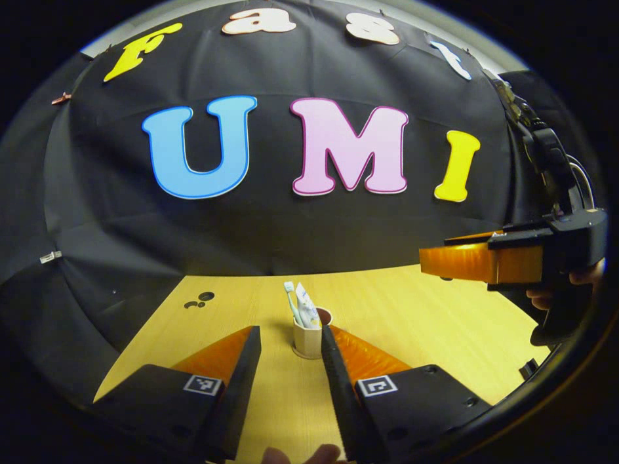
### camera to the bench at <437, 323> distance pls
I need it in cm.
The bench at <437, 323> has a depth from the camera of 42.6 centimeters.

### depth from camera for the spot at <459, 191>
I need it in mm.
The distance from the camera to the spot at <459, 191> is 620 millimeters.

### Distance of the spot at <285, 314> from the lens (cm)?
From where the picture was taken, the spot at <285, 314> is about 51.5 centimeters away.

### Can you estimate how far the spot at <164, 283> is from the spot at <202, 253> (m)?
The real-world distance between the spot at <202, 253> and the spot at <164, 283> is approximately 0.227 meters.

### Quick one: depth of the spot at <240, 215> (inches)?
The depth of the spot at <240, 215> is 23.1 inches.

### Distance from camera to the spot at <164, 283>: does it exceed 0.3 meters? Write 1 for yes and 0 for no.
1

